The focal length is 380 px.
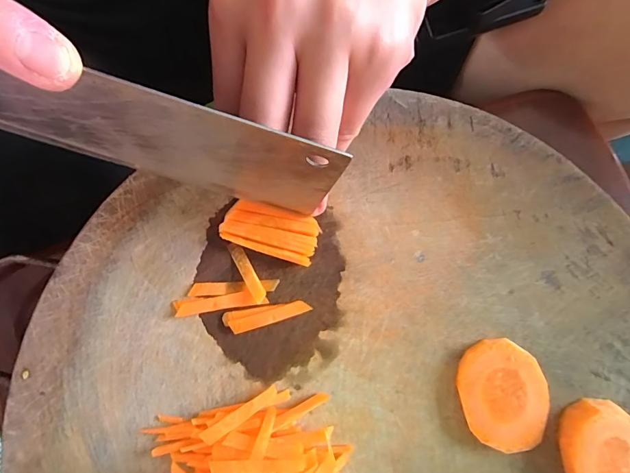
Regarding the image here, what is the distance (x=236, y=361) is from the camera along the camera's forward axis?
19.4 cm

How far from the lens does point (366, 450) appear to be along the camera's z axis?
0.606ft

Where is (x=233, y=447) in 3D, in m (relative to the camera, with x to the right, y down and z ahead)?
(-0.037, 0.095, 0.172)

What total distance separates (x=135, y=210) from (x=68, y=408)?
10.4 cm

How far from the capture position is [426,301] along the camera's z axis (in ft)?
0.654

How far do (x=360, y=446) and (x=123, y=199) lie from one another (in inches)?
7.01

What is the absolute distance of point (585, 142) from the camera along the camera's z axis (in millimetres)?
269

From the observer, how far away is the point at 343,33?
0.134 meters

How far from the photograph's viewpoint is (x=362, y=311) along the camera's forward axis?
0.651 ft

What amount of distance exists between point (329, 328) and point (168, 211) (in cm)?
10.7

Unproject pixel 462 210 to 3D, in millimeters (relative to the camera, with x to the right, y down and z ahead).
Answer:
(80, -14, 209)

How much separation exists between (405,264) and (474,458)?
0.098m

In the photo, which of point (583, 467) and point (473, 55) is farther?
point (473, 55)

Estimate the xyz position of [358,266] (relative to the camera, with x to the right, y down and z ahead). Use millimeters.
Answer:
(23, 16, 203)

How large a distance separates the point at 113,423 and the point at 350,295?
133mm

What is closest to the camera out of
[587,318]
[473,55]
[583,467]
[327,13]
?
[327,13]

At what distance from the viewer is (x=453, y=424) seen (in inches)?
7.32

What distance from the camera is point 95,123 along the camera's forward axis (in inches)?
5.82

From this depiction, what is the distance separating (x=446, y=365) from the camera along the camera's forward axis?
0.632 ft

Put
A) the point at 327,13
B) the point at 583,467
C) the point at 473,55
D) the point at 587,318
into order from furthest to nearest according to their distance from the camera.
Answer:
the point at 473,55 → the point at 587,318 → the point at 583,467 → the point at 327,13

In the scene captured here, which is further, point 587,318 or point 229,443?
point 587,318

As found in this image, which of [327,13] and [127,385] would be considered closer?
[327,13]
